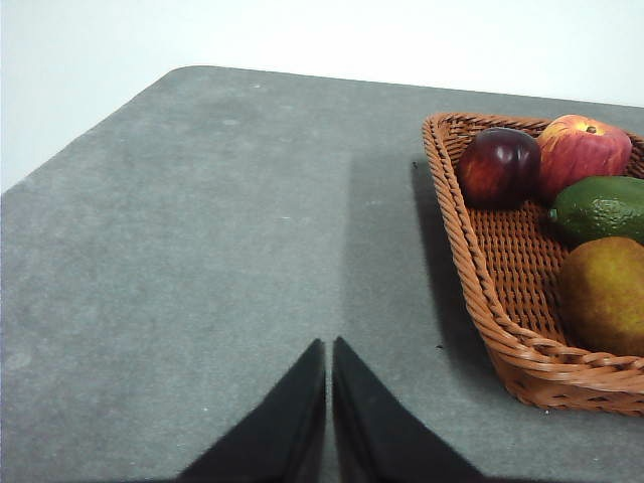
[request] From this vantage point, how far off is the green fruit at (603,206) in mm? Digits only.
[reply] 310
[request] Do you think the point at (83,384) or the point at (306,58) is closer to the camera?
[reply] point at (83,384)
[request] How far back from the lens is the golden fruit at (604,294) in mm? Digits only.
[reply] 251
